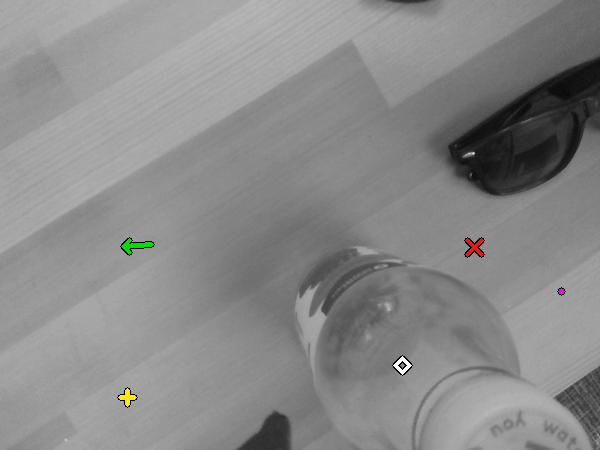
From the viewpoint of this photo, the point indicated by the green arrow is 31.2 centimeters away.
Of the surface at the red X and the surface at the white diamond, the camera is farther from the surface at the red X.
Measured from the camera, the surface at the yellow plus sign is 31.2 centimeters away.
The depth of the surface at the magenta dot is 34.4 centimeters.
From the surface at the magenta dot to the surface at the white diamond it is 21.8 centimeters.
